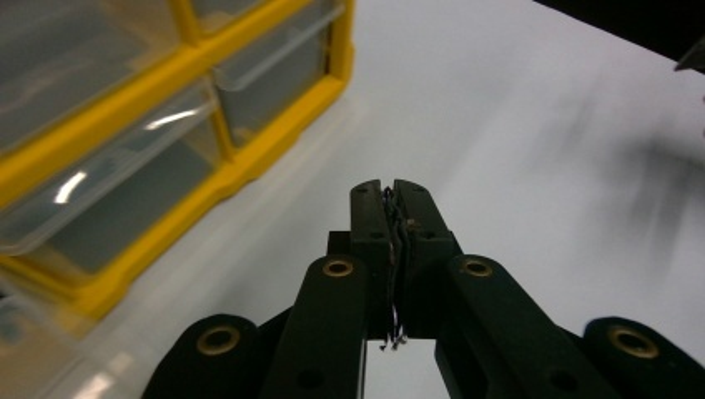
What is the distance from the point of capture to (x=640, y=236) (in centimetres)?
29.5

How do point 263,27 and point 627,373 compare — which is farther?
point 263,27

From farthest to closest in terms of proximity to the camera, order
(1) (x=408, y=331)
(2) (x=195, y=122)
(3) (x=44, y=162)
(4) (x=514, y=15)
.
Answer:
(4) (x=514, y=15) → (2) (x=195, y=122) → (3) (x=44, y=162) → (1) (x=408, y=331)

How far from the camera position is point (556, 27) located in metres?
0.431

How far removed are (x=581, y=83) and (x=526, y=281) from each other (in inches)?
9.85

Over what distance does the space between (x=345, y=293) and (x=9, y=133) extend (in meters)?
0.147

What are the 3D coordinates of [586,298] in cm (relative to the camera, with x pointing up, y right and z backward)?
(-7.2, 17.1, -26.2)

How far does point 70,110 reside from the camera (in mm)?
146

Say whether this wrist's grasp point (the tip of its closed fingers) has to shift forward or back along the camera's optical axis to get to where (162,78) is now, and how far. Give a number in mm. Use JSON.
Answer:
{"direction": "forward", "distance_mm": 53}

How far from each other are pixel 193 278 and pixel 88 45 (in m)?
0.147

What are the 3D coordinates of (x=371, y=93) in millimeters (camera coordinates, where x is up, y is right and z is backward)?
(100, 18, -341)

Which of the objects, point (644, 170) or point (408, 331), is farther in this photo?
point (644, 170)

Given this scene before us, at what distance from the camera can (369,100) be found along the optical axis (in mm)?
337

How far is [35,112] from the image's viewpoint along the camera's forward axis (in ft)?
0.446

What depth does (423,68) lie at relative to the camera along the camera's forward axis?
36.7 cm

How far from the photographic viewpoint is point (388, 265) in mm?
80

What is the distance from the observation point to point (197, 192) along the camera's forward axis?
24.2 centimetres

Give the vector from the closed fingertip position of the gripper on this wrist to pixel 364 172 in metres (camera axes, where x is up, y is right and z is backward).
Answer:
(0.030, 0.000, -0.182)

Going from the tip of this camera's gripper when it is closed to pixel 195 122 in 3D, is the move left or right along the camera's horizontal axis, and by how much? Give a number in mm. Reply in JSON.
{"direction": "left", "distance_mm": 92}

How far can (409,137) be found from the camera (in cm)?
32.0

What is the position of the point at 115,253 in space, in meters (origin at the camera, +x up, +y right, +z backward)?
(-0.031, -0.138, -0.209)

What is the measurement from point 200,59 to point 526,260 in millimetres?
255

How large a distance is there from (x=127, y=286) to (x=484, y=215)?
25.5cm

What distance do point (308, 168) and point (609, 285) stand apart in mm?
247

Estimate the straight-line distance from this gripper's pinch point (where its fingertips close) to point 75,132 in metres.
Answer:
0.131

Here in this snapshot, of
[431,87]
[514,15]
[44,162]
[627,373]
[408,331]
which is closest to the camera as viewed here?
[627,373]
